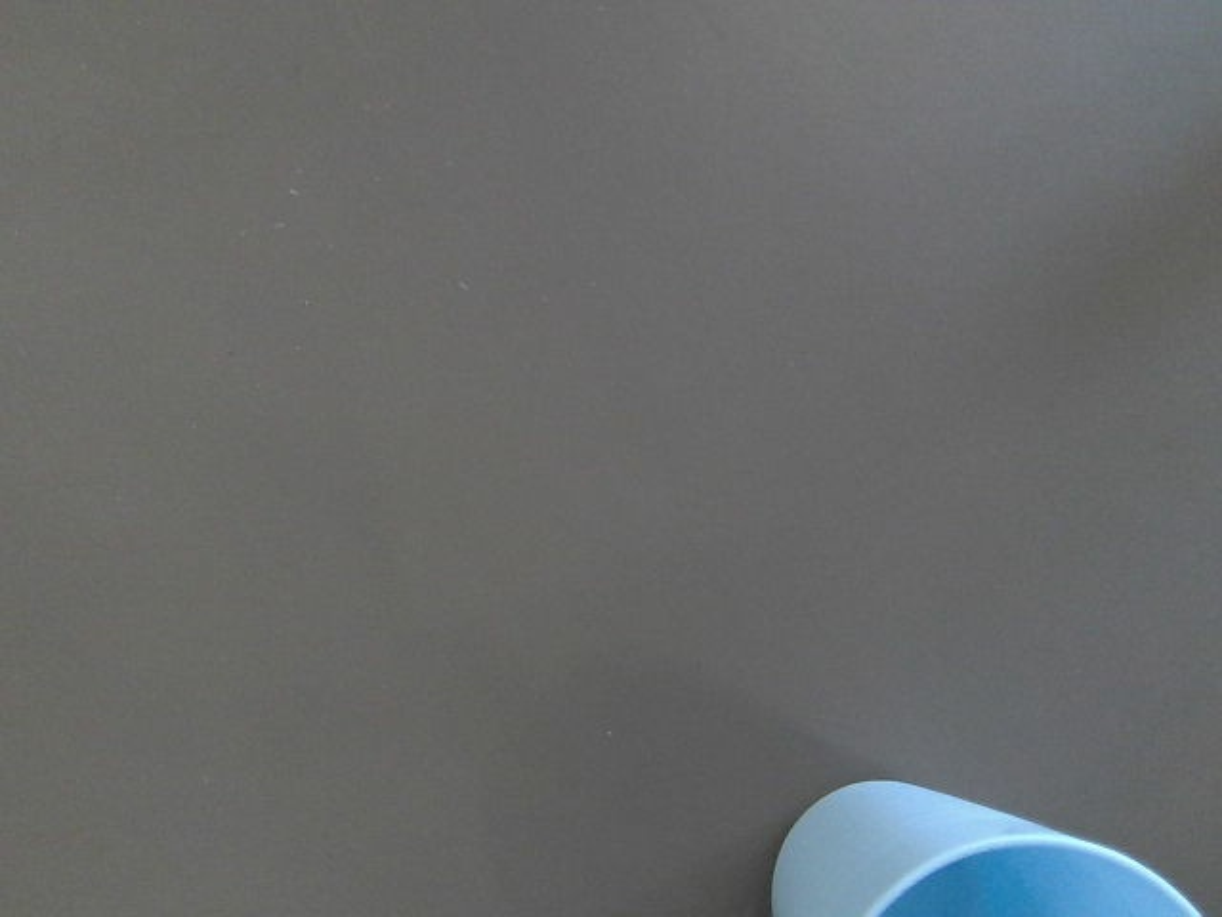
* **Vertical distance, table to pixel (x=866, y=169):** 0 millimeters.
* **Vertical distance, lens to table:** 238 millimeters.
